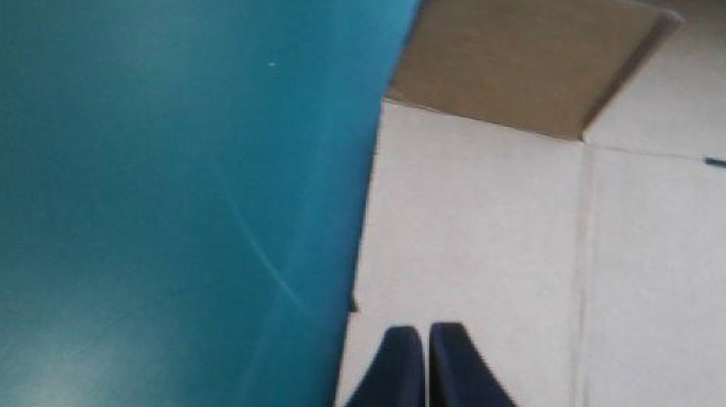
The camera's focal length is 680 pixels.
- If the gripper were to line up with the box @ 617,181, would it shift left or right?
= right
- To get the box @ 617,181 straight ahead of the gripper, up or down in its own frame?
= down
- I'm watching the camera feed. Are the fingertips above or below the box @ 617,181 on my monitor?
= below
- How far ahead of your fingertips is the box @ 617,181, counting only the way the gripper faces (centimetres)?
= 20.5
